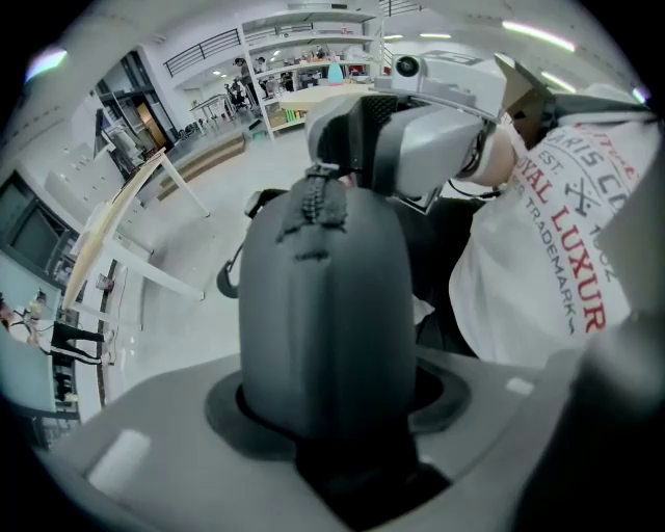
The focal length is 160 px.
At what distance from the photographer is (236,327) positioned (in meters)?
0.635

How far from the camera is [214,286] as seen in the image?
0.747 metres

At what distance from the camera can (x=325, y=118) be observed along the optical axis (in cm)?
8.4

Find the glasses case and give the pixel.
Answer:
(322,312)
